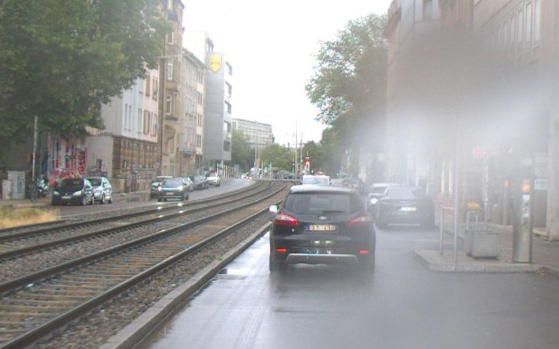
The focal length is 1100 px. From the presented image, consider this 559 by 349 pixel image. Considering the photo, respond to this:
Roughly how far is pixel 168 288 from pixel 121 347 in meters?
5.94

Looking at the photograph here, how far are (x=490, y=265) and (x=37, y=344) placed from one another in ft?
36.3

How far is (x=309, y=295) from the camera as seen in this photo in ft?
51.0

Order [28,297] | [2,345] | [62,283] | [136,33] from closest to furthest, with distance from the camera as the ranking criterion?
1. [2,345]
2. [28,297]
3. [62,283]
4. [136,33]

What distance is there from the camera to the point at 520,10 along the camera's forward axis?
33714mm

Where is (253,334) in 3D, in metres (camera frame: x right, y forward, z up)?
(-0.27, 11.32, -1.57)

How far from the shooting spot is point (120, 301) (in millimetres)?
14258

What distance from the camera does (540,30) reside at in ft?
99.6

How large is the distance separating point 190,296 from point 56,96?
171 ft

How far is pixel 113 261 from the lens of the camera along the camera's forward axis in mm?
21575

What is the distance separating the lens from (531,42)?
3158 centimetres

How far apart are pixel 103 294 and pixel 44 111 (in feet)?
176

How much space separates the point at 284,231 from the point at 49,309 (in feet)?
15.6

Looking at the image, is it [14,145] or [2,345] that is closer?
[2,345]

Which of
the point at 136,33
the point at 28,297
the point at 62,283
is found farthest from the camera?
the point at 136,33

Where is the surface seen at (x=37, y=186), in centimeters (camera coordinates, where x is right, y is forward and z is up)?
(-1516, 6997, -74)

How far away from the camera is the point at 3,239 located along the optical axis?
991 inches

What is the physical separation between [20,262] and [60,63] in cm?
4414

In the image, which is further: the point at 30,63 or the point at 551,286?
the point at 30,63

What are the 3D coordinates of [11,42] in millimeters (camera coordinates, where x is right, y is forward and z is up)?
(-15360, 64229, 7229)

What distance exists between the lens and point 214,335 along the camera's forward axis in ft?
36.8

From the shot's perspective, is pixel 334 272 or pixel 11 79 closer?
pixel 334 272

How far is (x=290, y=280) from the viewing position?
1733 cm
